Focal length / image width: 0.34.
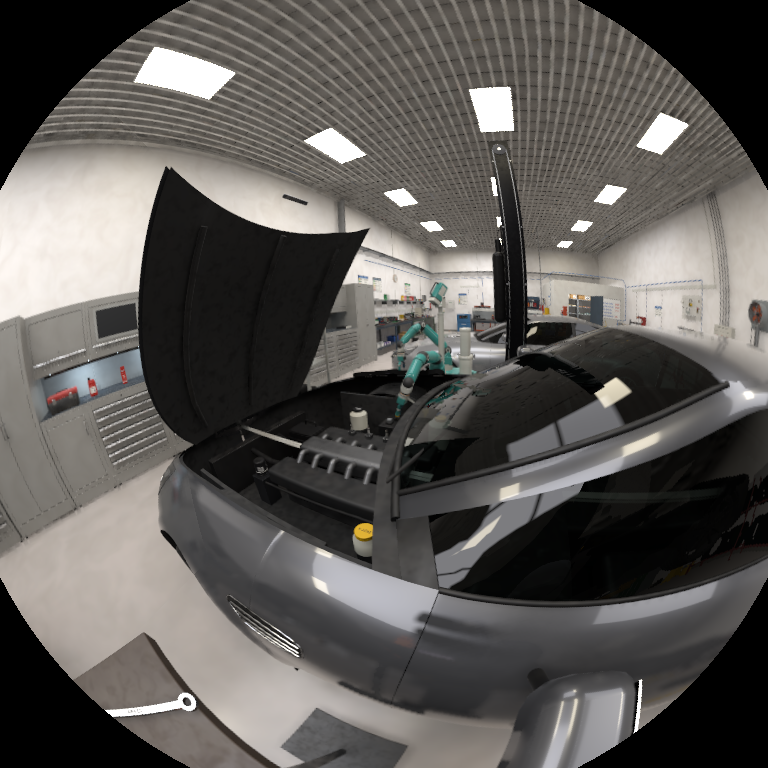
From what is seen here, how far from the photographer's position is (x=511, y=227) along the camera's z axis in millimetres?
2020

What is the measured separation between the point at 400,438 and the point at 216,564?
659 millimetres

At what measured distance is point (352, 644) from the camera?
290 mm

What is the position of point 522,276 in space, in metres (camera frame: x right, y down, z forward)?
(1.355, -1.051, 2.135)

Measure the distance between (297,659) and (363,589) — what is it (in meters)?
0.302

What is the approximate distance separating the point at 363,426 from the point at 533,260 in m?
13.389

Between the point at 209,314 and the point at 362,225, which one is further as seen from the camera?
the point at 362,225

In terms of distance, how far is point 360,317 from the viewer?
592.6 centimetres

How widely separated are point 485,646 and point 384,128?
5.240 meters

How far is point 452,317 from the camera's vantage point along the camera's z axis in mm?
13416

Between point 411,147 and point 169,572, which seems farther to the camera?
point 411,147

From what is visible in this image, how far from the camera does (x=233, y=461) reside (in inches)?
55.96

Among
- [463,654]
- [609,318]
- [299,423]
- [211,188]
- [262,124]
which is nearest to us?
[463,654]

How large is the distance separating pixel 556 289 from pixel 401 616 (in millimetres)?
11121

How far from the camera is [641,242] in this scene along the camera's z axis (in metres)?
4.621

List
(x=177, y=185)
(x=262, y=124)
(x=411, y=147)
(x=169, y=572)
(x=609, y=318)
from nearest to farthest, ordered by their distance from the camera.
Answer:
1. (x=177, y=185)
2. (x=169, y=572)
3. (x=262, y=124)
4. (x=411, y=147)
5. (x=609, y=318)

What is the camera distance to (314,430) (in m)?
1.758

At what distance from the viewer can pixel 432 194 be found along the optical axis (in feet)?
18.319

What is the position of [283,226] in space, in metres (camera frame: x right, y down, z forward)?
(-2.037, -3.193, 4.309)

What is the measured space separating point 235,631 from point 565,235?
12.523 metres

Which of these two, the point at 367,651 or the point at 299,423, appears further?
the point at 299,423

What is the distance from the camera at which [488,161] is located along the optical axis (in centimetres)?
359.8

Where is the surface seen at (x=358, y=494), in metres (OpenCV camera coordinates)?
(-0.111, 0.479, 1.052)
